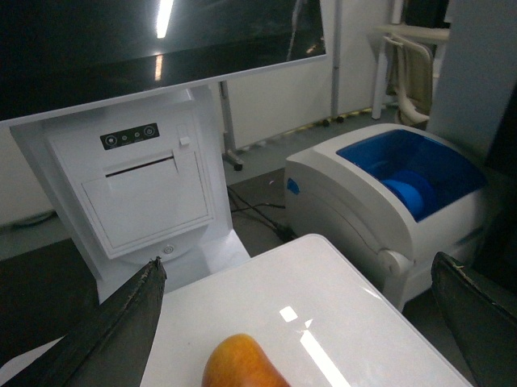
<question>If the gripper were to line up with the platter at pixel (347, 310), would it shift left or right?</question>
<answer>right</answer>
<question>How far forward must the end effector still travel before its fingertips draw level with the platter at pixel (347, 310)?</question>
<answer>14.9 centimetres</answer>
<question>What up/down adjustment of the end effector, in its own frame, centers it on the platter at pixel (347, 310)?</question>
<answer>down by 19.0 centimetres</answer>
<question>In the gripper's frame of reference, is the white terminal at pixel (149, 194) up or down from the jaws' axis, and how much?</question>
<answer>down by 9.4 centimetres</answer>
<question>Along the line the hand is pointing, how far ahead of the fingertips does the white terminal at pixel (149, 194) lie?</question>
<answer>21.6 centimetres</answer>
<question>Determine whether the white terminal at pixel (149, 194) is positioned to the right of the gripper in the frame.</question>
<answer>no</answer>
